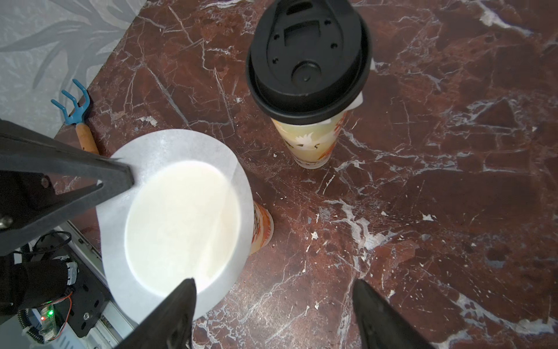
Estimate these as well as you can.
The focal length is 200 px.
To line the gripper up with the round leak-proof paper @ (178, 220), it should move 7 cm to the left and 0 cm up.
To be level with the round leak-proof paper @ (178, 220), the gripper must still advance 5 cm.
